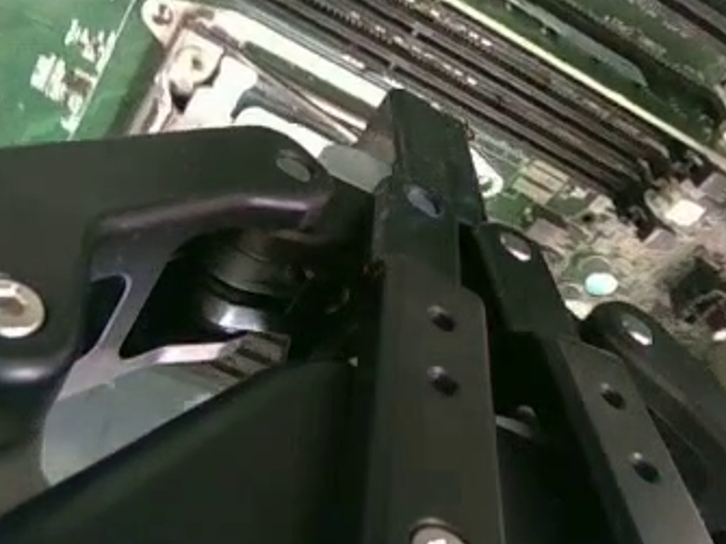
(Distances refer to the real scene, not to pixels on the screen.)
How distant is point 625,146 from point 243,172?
13.9 centimetres

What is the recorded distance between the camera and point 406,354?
88 mm

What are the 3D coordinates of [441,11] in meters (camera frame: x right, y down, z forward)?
(0.018, -0.061, 0.197)

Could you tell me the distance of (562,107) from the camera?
0.697 ft

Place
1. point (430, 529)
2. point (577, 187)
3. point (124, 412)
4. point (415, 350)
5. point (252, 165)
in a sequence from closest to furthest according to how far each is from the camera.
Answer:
point (430, 529) → point (415, 350) → point (252, 165) → point (577, 187) → point (124, 412)

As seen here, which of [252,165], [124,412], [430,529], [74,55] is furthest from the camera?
[124,412]

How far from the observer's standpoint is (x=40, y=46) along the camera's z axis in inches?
8.32

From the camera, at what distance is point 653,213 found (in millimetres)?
219

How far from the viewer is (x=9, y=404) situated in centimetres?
7.0

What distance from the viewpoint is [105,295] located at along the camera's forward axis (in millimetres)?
97

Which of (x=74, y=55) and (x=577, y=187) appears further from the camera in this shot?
(x=577, y=187)

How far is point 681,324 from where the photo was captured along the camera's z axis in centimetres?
26.6

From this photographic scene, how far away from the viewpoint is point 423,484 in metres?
0.07

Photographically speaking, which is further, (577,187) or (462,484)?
(577,187)

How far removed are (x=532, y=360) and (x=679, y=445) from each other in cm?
2.2

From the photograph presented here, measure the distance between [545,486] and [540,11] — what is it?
0.409 ft

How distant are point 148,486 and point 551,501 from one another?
41mm

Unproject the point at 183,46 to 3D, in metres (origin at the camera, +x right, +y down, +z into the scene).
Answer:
(-0.044, -0.055, 0.205)

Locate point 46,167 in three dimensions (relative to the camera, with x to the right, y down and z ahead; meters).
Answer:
(-0.034, -0.011, 0.090)

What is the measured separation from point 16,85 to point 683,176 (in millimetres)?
173

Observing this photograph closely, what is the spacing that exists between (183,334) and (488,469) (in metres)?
0.05

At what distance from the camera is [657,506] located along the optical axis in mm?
83
